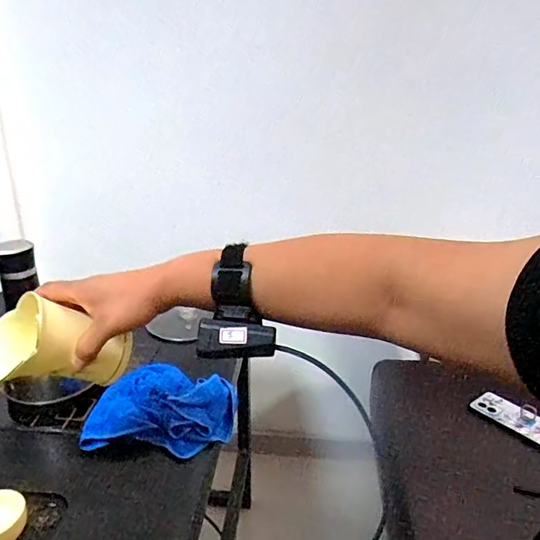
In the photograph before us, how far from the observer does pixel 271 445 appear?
1.305 meters

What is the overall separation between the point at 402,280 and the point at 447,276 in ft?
0.137

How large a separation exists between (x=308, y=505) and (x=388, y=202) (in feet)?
2.627

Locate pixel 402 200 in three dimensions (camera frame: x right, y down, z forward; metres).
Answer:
(0.234, -0.123, 0.849)

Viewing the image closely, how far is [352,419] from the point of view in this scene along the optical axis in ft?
4.129

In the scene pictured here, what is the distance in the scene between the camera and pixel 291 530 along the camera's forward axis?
1.181 metres

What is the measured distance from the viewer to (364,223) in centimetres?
97.8

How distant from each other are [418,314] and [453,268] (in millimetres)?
49

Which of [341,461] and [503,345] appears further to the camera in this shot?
[341,461]

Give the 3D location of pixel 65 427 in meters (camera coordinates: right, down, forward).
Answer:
(-0.286, 0.221, 0.675)

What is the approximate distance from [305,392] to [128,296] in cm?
87.3

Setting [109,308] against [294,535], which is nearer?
[109,308]

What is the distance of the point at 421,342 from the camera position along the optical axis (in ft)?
1.235

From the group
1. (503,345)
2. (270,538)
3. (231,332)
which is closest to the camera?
(503,345)

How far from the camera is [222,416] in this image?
0.673 m

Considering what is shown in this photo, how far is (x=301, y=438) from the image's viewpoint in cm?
131.0

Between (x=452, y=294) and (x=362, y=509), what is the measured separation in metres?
1.063

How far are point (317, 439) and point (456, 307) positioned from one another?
41.93 inches

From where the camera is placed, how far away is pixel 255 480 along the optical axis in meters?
1.250

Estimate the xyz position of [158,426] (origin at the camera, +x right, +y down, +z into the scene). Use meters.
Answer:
(-0.147, 0.207, 0.637)

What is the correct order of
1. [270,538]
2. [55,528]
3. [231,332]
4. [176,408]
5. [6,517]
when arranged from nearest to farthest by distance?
[231,332]
[6,517]
[55,528]
[176,408]
[270,538]

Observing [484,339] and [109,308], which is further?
[109,308]

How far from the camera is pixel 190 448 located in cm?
62.6
